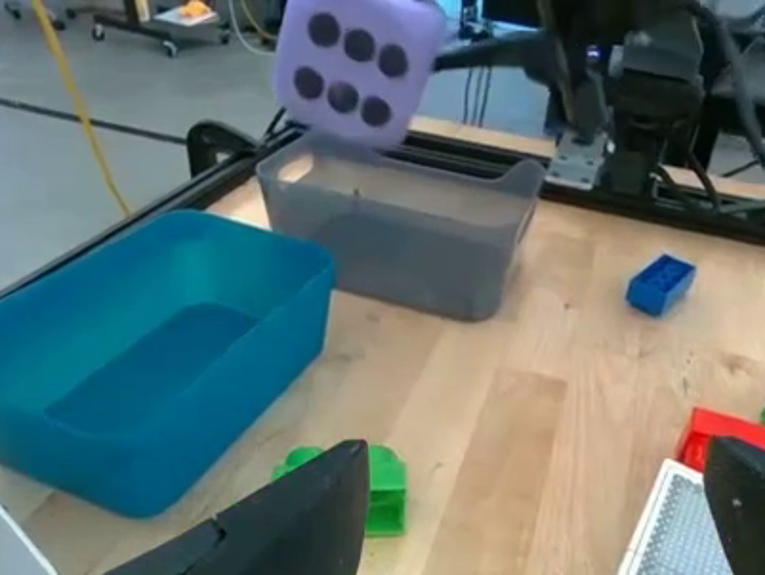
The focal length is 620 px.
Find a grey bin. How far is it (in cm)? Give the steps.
Position in the image: (405, 228)
Opposite edges: (268, 210), (520, 242)
Span in the image = sqrt((520 - 268)^2 + (242 - 210)^2) = 254 px
Real span: about 18.0 cm
Distance = focal length * real span / span in the image = 620 * 18.0 / 254 = 43.9 cm
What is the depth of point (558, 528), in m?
0.320
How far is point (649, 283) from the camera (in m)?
0.489
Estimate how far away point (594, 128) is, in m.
0.381
